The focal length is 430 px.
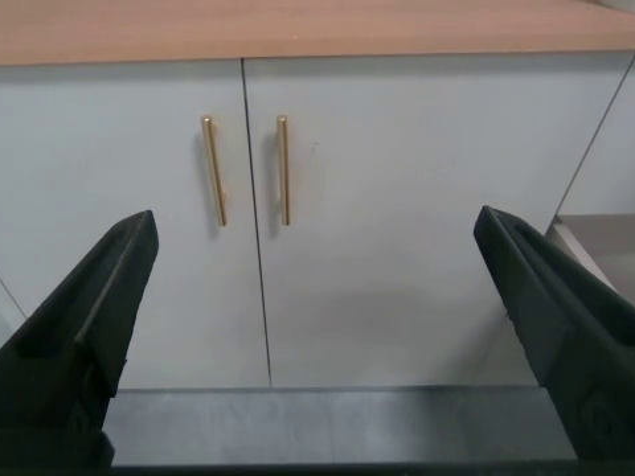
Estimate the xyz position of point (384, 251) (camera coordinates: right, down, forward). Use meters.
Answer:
(0.088, 0.019, 0.587)

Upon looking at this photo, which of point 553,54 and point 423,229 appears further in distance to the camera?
point 423,229

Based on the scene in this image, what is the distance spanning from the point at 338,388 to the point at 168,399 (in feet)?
1.184

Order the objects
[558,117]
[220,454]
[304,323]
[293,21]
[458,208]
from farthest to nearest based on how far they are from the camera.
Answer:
[220,454], [304,323], [458,208], [558,117], [293,21]

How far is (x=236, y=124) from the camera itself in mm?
445

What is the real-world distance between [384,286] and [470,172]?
207mm

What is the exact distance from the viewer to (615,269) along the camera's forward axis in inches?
28.27

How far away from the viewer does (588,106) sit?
0.466m

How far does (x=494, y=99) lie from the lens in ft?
1.481

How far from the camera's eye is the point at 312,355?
742 mm

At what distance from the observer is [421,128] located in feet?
1.530

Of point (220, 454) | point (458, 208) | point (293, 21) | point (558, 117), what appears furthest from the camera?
point (220, 454)

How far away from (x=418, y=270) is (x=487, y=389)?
482mm

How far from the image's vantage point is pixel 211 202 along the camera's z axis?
510mm

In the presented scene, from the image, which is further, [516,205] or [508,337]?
[508,337]

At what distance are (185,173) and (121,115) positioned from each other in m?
0.091

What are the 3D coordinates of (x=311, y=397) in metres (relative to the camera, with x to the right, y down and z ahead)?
(-0.015, 0.337, 0.904)

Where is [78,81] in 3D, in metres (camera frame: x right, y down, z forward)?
(-0.234, -0.154, 0.403)

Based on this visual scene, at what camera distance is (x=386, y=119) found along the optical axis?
17.94 inches

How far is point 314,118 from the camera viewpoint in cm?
44.8

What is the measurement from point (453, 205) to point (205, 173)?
0.988 ft

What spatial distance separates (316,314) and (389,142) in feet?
0.992

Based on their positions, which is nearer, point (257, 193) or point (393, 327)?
point (257, 193)
